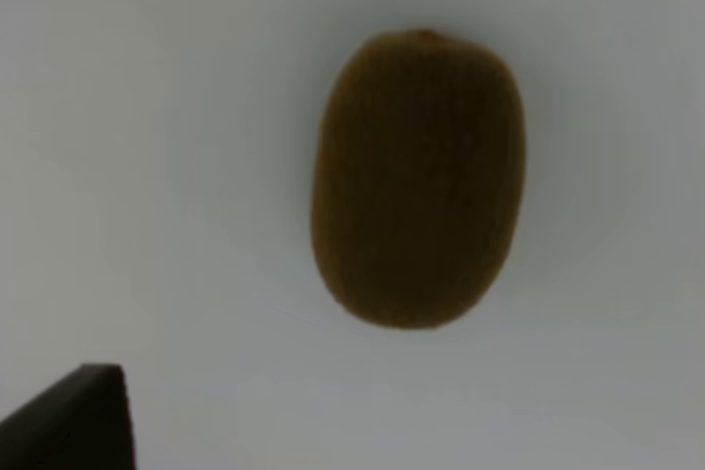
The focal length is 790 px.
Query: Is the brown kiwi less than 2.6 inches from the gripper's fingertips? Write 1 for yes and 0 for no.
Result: 0
